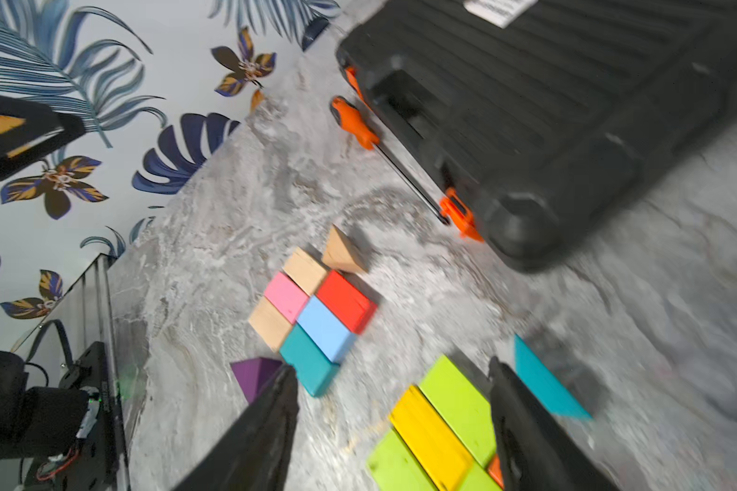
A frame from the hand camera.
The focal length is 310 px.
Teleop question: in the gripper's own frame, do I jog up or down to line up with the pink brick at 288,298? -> It's down in the gripper's frame.
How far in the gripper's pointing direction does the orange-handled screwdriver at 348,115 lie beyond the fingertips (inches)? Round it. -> Roughly 14 inches.
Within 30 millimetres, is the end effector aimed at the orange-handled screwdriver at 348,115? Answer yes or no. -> no
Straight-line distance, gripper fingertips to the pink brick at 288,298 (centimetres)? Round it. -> I'd put it at 26 centimetres.
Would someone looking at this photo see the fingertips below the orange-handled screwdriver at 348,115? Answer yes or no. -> Yes.
